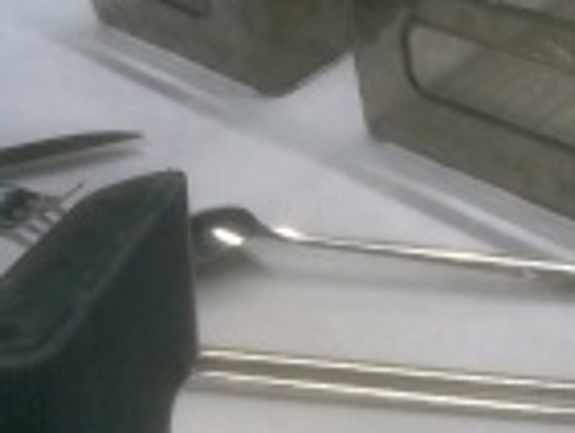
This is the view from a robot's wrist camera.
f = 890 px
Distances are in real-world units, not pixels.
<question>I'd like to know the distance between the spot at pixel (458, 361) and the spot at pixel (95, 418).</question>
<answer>Just about 19 centimeters.</answer>
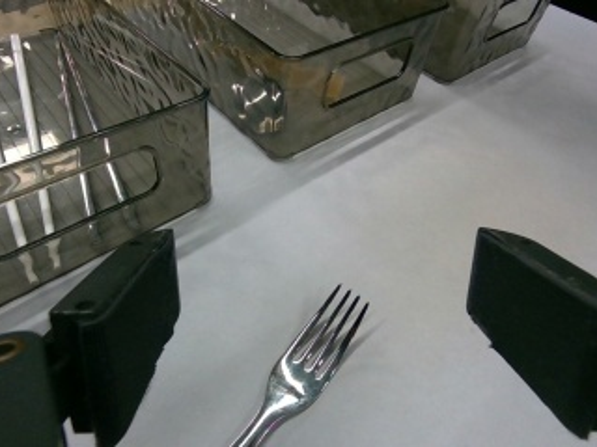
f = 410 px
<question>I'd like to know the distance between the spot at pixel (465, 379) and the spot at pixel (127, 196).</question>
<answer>Just about 21 centimeters.</answer>
